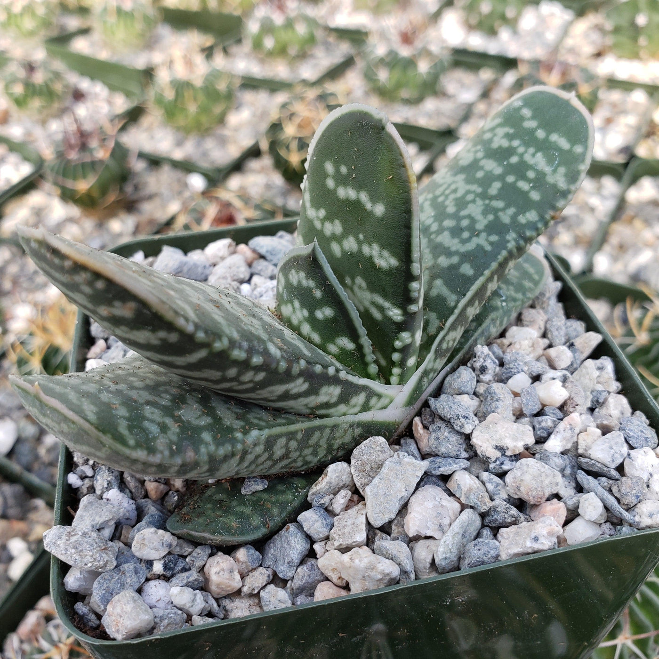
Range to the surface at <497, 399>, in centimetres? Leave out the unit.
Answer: 16.7
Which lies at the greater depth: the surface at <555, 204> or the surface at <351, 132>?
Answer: surface at <555, 204>
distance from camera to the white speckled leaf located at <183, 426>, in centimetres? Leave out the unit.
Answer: 13.5
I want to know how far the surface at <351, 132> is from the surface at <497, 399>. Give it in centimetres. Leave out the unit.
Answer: 5.9
